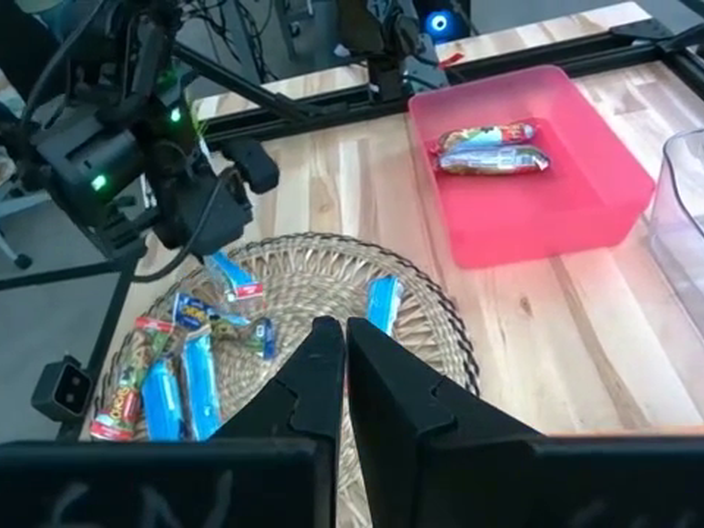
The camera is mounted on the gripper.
Question: distance camera the spot at x=176, y=213
a. 178.9 centimeters b. 41.3 centimeters c. 372.3 centimeters d. 86.0 centimeters
Answer: b.

Question: What depth does the camera see the spot at x=335, y=377 at?
a. 13.0 centimeters b. 7.5 centimeters
Answer: b.

Question: Compare the spot at x=412, y=25 with the spot at x=104, y=302: which one is closer to the camera?
a. the spot at x=412, y=25 b. the spot at x=104, y=302
Answer: a.

Question: closest to cam between the spot at x=687, y=219 and the spot at x=288, y=69?
a. the spot at x=687, y=219 b. the spot at x=288, y=69
Answer: a.

Question: how far between the spot at x=335, y=377 and the spot at x=288, y=69
a. 458.5 centimeters b. 254.4 centimeters
Answer: b.

Question: What is the direct line distance between the spot at x=176, y=213 and the spot at x=687, y=219?
a. 22.0 centimeters b. 30.8 centimeters c. 60.7 centimeters d. 43.2 centimeters
Answer: d.

Question: Find out if the spot at x=524, y=198 is farther than 25 centimeters from the camera
a. Yes b. No
Answer: a.

Question: how far between the spot at x=412, y=25 and the spot at x=524, y=198
a. 15.8 centimeters b. 87.0 centimeters c. 49.3 centimeters d. 27.9 centimeters
Answer: d.

